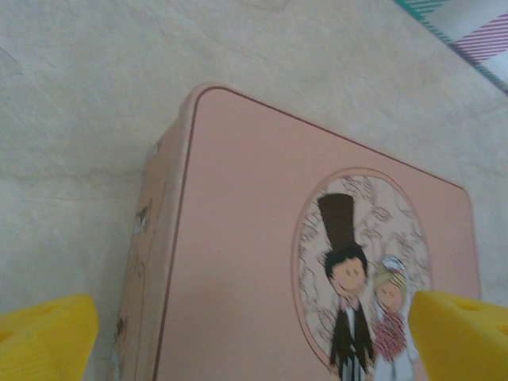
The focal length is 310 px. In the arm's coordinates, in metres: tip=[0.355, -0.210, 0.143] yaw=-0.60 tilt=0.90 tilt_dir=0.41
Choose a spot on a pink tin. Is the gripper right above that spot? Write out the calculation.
Pink tin: at (288, 241)
Where the gripper would land: (202, 302)
Error right in the picture ≈ 0.043 m
Error up in the picture ≈ 0.024 m
Picture right, in the arm's axes = (cos(yaw), sin(yaw)) = (cos(-0.60), sin(-0.60)) = (0.825, -0.565)
Picture up, in the arm's axes = (-sin(yaw), cos(yaw)) = (0.565, 0.825)
Move = error right · picture right + error up · picture up = 0.043 · (0.825, -0.565) + 0.024 · (0.565, 0.825) = (0.049, -0.004) m
Goal = tip + move = (0.355, -0.210) + (0.049, -0.004) = (0.404, -0.214) m
Distance to move = √(0.049² + (-0.004)²) = 0.049 m
Lined up (within 0.02 m)? 0.049 ≥ 0.02, so no
